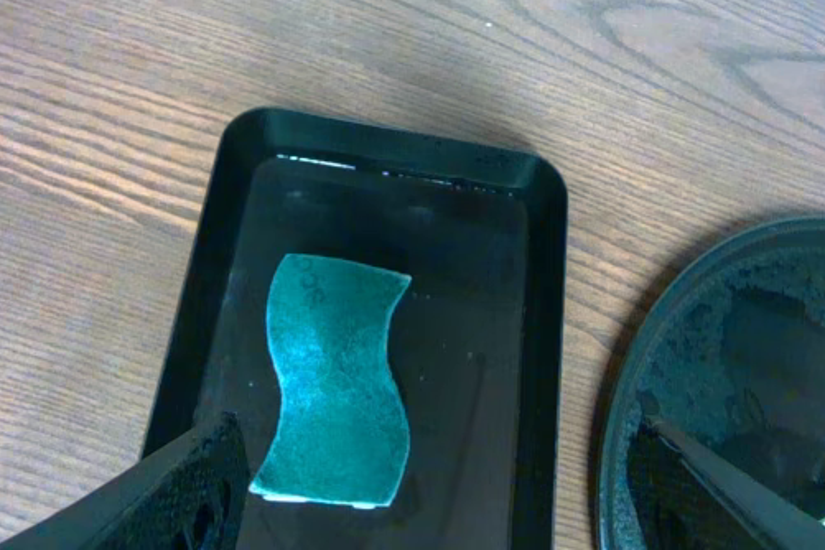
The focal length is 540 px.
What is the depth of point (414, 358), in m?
0.29
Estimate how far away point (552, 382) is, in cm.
28.2
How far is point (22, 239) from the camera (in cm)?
28.2
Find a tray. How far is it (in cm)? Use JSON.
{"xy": [428, 206], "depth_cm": 32.2}
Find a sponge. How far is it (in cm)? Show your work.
Pixel: (333, 465)
Edges: (326, 503), (348, 262)
Span in the image = sqrt((348 - 326)^2 + (503 - 262)^2) = 242 px
Actual span ≈ 11.4 cm
Distance from the camera = focal length * actual span / span in the image = 540 * 11.4 / 242 = 25.4 cm
